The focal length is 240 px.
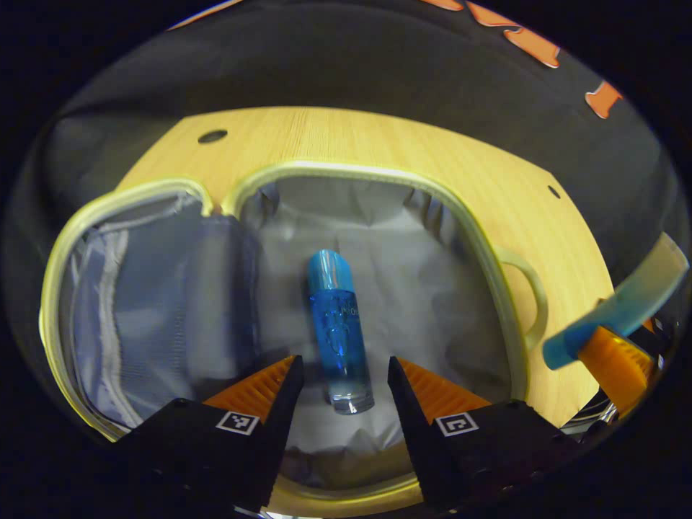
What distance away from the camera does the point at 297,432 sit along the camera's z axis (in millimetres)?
136

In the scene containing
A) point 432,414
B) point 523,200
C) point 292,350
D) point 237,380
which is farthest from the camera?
point 523,200

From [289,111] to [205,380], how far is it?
1.635ft

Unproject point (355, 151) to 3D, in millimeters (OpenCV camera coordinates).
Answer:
(15, -195, 332)

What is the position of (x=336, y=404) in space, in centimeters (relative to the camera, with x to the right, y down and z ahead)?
(-0.7, 11.7, 13.5)

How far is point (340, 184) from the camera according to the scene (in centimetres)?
20.8

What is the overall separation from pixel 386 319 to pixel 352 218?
0.401 feet

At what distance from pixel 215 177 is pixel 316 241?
18.3cm

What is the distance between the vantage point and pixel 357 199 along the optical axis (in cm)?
22.4

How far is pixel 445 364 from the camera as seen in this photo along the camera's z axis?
7.03 inches

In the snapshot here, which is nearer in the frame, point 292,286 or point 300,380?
point 300,380

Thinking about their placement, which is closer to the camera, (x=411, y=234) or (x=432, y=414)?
(x=432, y=414)

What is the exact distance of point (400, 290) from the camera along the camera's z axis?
0.22 metres

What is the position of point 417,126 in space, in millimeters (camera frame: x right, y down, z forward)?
(157, -339, 419)

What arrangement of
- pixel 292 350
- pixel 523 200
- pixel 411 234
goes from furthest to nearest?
pixel 523 200 → pixel 411 234 → pixel 292 350

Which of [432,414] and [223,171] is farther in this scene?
[223,171]

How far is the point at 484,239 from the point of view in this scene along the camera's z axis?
18.0 cm

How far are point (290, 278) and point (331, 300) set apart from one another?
0.178ft

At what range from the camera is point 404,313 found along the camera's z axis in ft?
0.69

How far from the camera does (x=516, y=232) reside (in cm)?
31.3

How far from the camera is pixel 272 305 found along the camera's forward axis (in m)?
0.19

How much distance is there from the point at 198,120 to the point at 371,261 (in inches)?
19.03

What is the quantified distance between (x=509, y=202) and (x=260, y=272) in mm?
443
